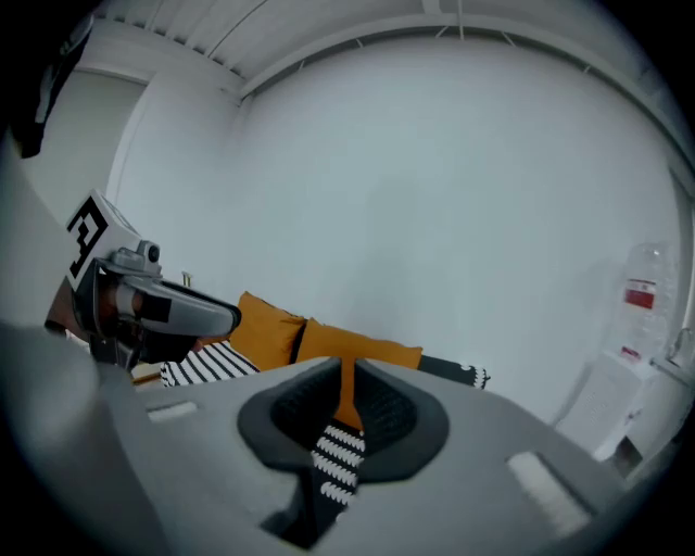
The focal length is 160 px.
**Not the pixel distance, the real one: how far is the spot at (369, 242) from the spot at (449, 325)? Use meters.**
Straight line: 0.503 m.

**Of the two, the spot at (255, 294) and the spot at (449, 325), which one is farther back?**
The spot at (255, 294), it's more distant.

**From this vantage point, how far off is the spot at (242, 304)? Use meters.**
The camera is 0.901 m from the spot at (242, 304).

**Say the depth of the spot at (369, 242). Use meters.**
Around 0.745 m.

